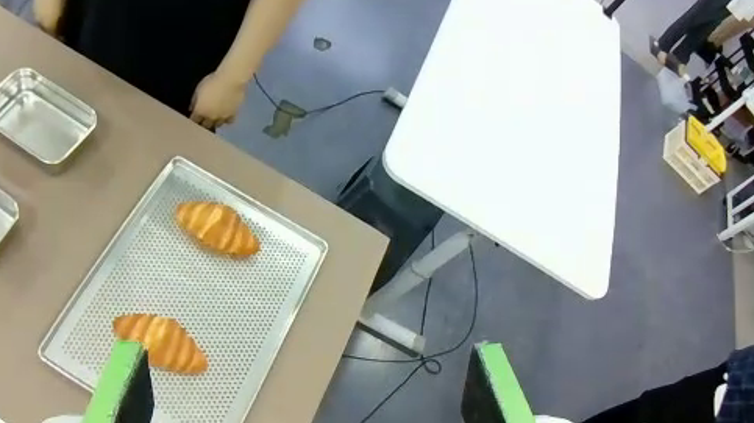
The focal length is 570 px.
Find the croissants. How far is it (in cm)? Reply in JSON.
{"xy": [219, 228], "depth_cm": 86.7}
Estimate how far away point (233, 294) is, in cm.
87.2
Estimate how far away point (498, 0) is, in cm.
152.6
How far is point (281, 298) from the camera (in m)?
0.894
